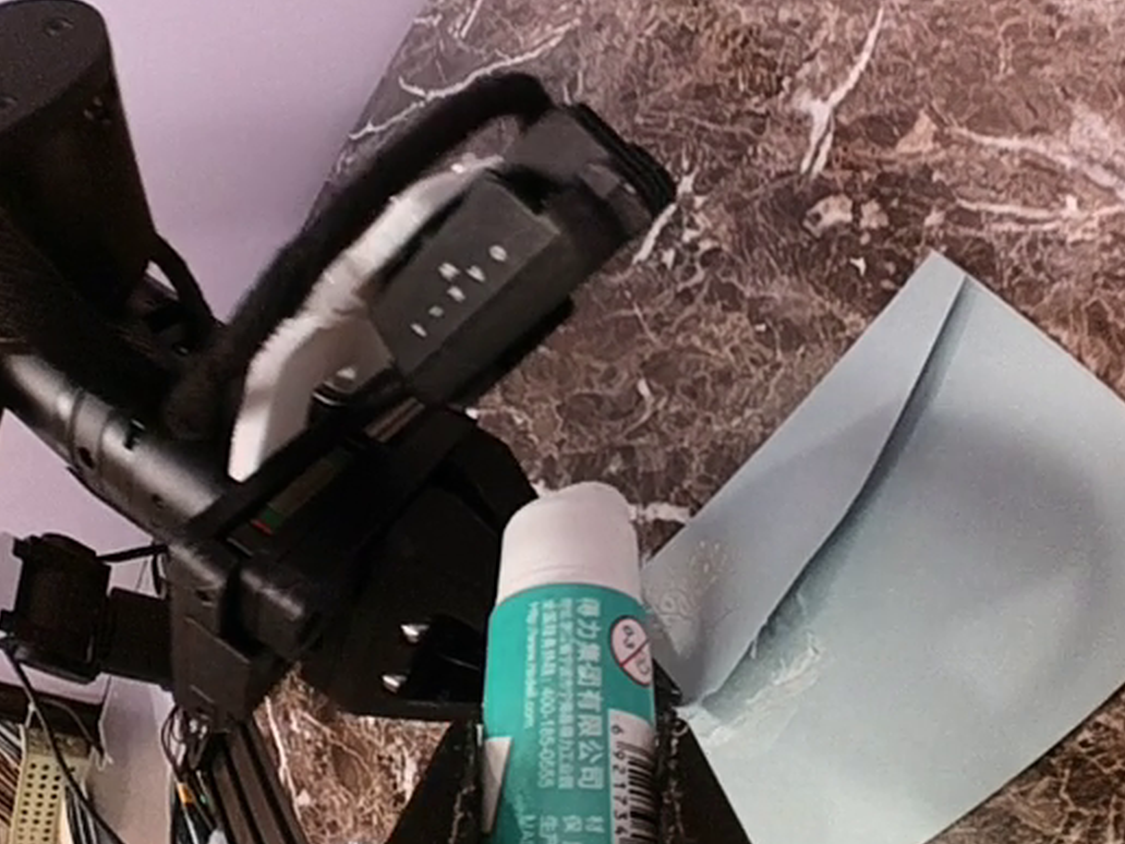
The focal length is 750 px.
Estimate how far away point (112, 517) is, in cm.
61.9
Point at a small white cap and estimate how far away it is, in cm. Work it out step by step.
Location: (572, 539)
Opposite edges: (503, 542), (634, 540)
Apparent size = √((634 − 503)² + (542 − 540)²) = 131 px
Physical size ≈ 1.9 cm
Distance from the camera = focal length × physical size / apparent size = 750 × 1.9 / 131 = 10.9 cm
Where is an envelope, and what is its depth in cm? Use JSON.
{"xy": [964, 544], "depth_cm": 15.0}
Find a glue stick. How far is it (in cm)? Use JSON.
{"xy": [567, 703], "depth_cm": 8.3}
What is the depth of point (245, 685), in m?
0.13
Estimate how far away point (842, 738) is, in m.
0.15
